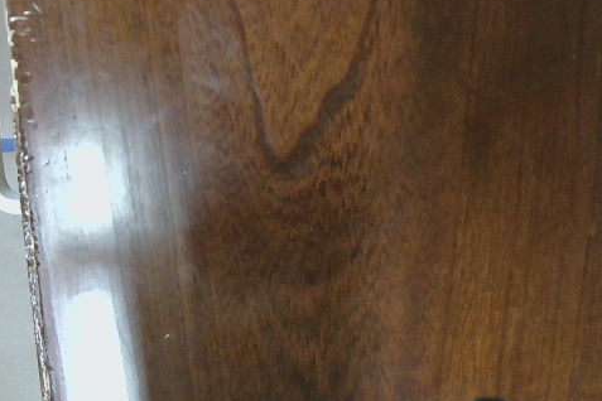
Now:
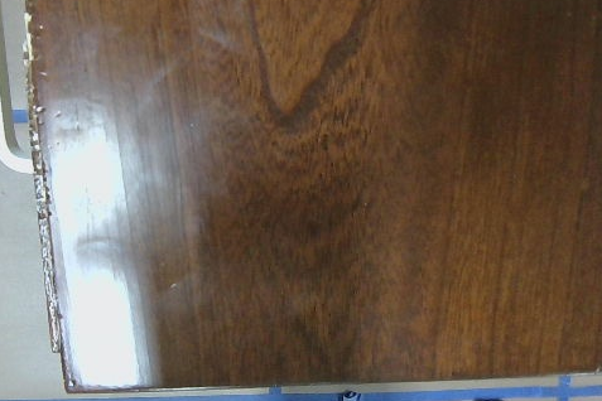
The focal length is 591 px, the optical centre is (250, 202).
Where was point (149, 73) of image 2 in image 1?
[140, 120]
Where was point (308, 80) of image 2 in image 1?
[305, 125]
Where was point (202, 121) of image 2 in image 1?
[195, 168]
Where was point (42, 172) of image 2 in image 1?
[30, 219]
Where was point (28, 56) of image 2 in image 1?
[15, 101]
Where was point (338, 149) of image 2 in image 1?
[337, 195]
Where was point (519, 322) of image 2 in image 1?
[525, 369]
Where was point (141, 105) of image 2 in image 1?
[133, 152]
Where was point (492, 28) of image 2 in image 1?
[495, 71]
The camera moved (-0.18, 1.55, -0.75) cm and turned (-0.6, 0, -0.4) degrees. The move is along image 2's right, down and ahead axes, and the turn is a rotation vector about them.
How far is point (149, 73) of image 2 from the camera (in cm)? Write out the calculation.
In image 1: (140, 120)
Lens distortion: small
Without the rotation = (140, 120) rotated by (0.6, 0, 0.4) degrees = (140, 113)
Parallax in y = 113 - 73 = 40 px
Pixels from centre = 113 - 202 = -89 px
Depth = (focal length × move down - pixels from centre × move ahead) / parallax = (591 × 1.55 - (-89) × (-0.75)) / 40 = (916.05 - 66.75) / 40 = 849.3 / 40 = 21.2 cm
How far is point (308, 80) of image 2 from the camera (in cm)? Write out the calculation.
In image 1: (305, 125)
Lens distortion: small
Without the rotation = (305, 125) rotated by (0.6, 0, 0.4) degrees = (306, 119)
Parallax in y = 119 - 80 = 39 px
Pixels from centre = 119 - 202 = -83 px
Depth = (focal length × move down - pixels from centre × move ahead) / parallax = (591 × 1.55 - (-83) × (-0.75)) / 39 = (916.05 - 62.25) / 39 = 853.8 / 39 = 21.9 cm
